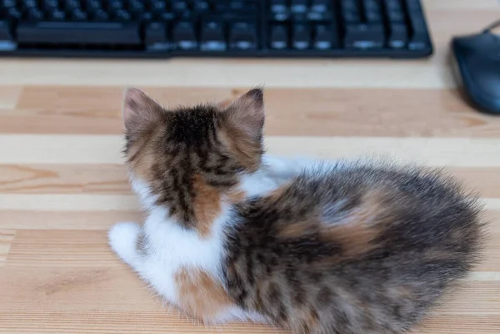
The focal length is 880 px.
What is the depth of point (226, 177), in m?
0.691
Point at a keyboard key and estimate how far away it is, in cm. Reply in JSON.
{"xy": [78, 33], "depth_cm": 81.3}
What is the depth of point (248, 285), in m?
0.672
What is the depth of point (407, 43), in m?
0.815
